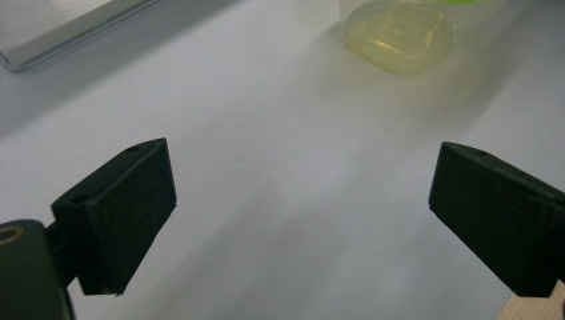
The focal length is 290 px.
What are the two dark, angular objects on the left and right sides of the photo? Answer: The gripper's fingers
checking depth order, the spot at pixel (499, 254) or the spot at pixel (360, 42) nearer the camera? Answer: The spot at pixel (499, 254) is nearer.
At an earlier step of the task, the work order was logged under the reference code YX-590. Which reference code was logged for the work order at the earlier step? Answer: YX-590
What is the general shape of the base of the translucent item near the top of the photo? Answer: Rounded
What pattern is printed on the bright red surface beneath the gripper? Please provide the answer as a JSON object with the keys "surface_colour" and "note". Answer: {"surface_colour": "pale grey or white", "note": "The surface beneath the gripper is not bright red, and no printed pattern is visible on it."}
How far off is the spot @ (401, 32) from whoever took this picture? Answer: The camera is 192 mm from the spot @ (401, 32).
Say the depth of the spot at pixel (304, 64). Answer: Somewhere near 179 mm.
